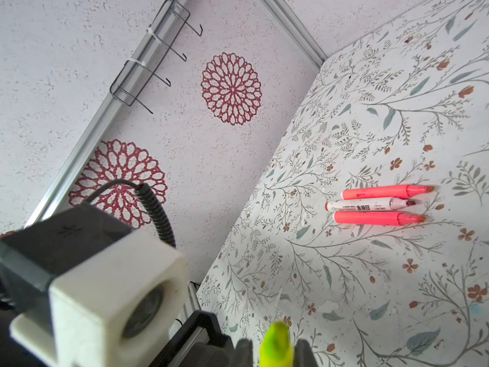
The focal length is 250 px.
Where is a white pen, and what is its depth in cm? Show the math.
Pixel: (362, 205)
Endpoints: (325, 207), (415, 202)
Span in pixels = √((415 - 325)² + (207 - 202)²) = 90 px
Physical span ≈ 12.2 cm
Distance from the camera = focal length · physical span / span in pixels = 250 · 12.2 / 90 = 33.9 cm
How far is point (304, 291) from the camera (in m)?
0.346
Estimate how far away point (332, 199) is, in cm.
39.0
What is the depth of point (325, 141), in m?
0.487
